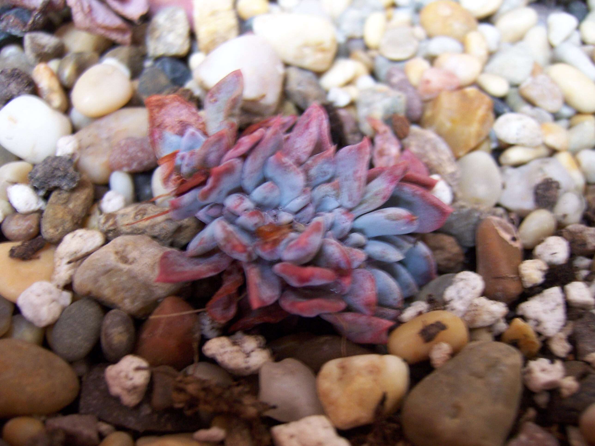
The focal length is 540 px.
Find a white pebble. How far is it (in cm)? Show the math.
Position in the image: (43, 303)
Edges: (18, 308), (71, 297)
Size in pixels = √((71 - 18)² + (308 - 297)²) = 54 px
Physical size ≈ 1.4 cm
Distance from the camera = focal length × physical size / size in pixels = 540 × 1.4 / 54 = 14.0 cm
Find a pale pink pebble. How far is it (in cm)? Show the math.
Position in the image: (436, 82)
Edges: (417, 89), (456, 76)
Size in pixels = √((456 - 417)² + (89 - 76)²) = 41 px
Physical size ≈ 1.5 cm
Distance from the camera = focal length × physical size / size in pixels = 540 × 1.5 / 41 = 19.8 cm
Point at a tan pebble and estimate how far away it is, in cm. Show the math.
Position in the image: (361, 387)
Edges: (320, 402), (407, 372)
Size in pixels = √((407 - 320)² + (402 - 372)²) = 92 px
Physical size ≈ 2.2 cm
Distance from the camera = focal length × physical size / size in pixels = 540 × 2.2 / 92 = 12.9 cm
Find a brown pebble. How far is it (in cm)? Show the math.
Position in the image: (499, 258)
Edges: (493, 216), (505, 302)
Size in pixels = √((505 - 493)² + (302 - 216)²) = 87 px
Physical size ≈ 2.5 cm
Distance from the camera = focal length × physical size / size in pixels = 540 × 2.5 / 87 = 15.5 cm
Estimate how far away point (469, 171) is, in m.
0.19
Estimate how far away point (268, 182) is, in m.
0.14
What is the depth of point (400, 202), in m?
0.15
